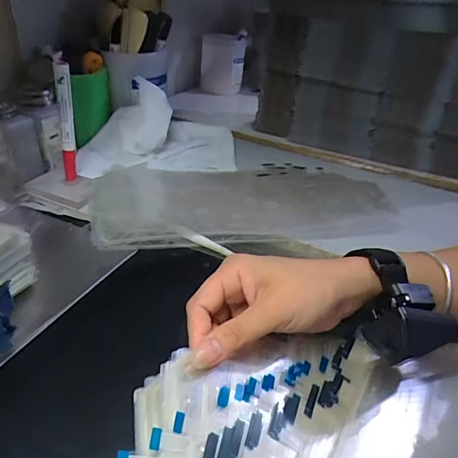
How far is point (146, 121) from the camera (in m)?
0.546
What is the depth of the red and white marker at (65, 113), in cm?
47.0
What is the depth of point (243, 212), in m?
0.502
